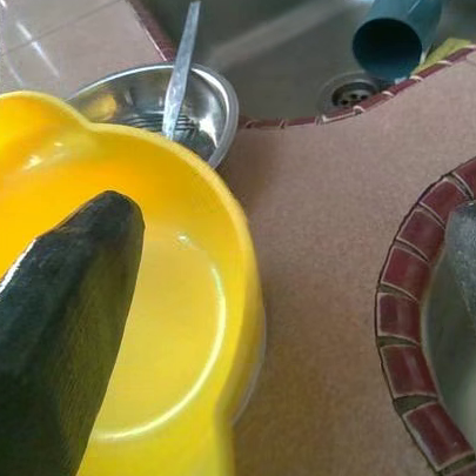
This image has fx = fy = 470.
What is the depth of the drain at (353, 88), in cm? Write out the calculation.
True span: about 6.7 cm
Edge pixels: (319, 100), (376, 81)
Apparent span = sqrt((376 - 319)^2 + (100 - 81)^2) = 60 px
Depth = focal length * true span / apparent span = 470 * 6.7 / 60 = 52.5 cm
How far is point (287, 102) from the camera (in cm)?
55.1
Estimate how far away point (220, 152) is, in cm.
22.9
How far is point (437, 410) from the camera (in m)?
0.16
